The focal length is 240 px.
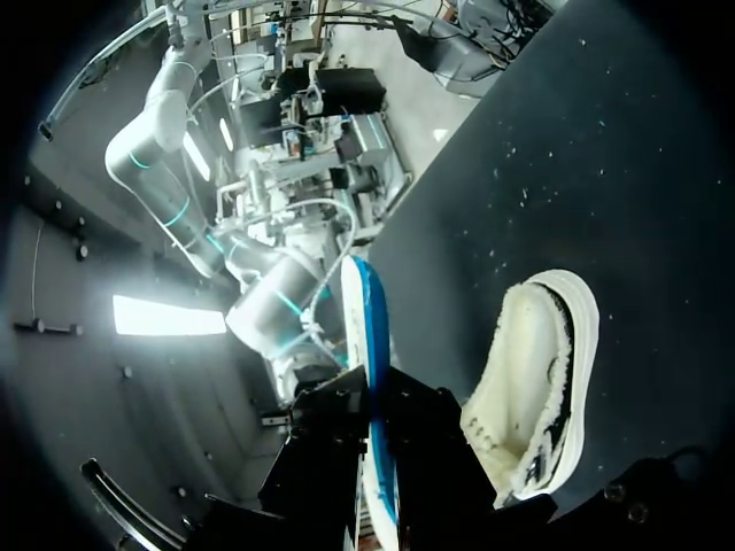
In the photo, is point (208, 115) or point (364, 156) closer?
point (364, 156)

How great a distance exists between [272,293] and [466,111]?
1.234 meters

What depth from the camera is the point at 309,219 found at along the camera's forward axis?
4040mm

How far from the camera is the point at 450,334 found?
1.172ft

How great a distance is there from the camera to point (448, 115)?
1.086 meters

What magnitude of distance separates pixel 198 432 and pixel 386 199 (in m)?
3.892

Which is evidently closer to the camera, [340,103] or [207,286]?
[340,103]

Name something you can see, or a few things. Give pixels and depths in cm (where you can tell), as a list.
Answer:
- fleece-lined shoe [534, 379]: 18.2 cm
- blue-edged insole [370, 343]

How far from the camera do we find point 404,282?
485 mm

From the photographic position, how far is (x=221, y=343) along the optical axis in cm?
404.1

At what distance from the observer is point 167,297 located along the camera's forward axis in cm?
241.4

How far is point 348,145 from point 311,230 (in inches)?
112.59

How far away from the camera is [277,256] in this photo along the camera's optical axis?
38.9 cm

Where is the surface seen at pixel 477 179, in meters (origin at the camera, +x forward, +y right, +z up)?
(0.216, 0.104, 0.104)

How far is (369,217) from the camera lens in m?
2.825

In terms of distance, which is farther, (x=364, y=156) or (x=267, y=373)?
(x=267, y=373)

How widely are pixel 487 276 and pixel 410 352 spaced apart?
36.1 centimetres

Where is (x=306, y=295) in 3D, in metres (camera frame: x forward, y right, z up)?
(0.370, -0.108, -0.021)
